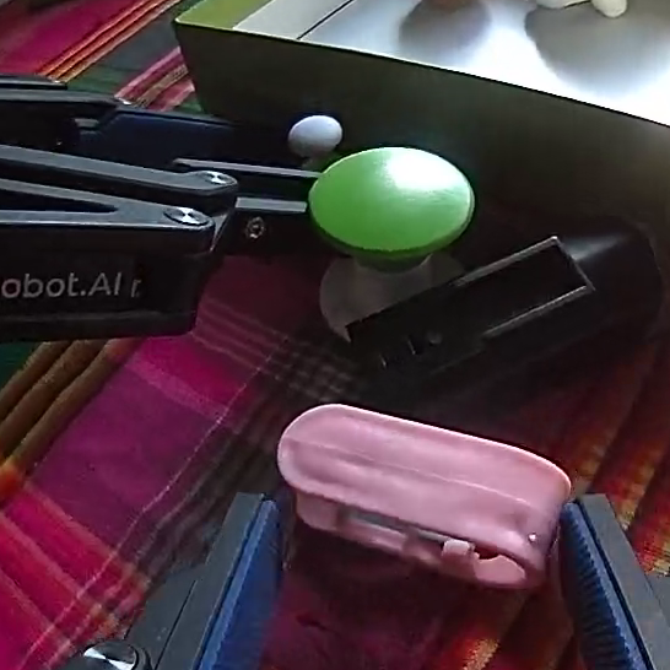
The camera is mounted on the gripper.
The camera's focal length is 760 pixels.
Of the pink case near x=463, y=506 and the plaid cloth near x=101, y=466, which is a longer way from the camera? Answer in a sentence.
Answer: The plaid cloth is more distant.
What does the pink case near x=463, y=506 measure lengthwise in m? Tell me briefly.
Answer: 0.046 meters, roughly.
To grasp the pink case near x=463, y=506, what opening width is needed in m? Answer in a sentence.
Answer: It measures about 0.021 meters.
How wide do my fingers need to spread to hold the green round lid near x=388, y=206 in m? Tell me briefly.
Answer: Approximately 0.032 meters.
